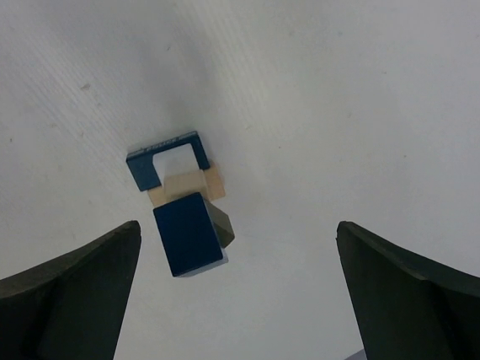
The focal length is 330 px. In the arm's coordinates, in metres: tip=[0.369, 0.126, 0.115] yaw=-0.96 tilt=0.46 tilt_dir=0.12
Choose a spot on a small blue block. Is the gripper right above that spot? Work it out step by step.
Small blue block: at (189, 234)
Where the gripper would land: (206, 128)
Error right in the picture ≈ -0.023 m
Error up in the picture ≈ -0.026 m
Picture right, in the arm's axes = (cos(yaw), sin(yaw)) = (cos(-0.96), sin(-0.96)) = (0.574, -0.819)
Picture up, in the arm's axes = (-sin(yaw), cos(yaw)) = (0.819, 0.574)
Move = error right × picture right + error up × picture up = -0.023 × (0.574, -0.819) + (-0.026) × (0.819, 0.574) = (-0.034, 0.004) m
New position = tip + move = (0.369, 0.126) + (-0.034, 0.004) = (0.335, 0.130) m
Length of the move = √((-0.034)² + 0.004²) = 0.034 m
Lined up (within 0.02 m)? 0.034 ≥ 0.02, so no
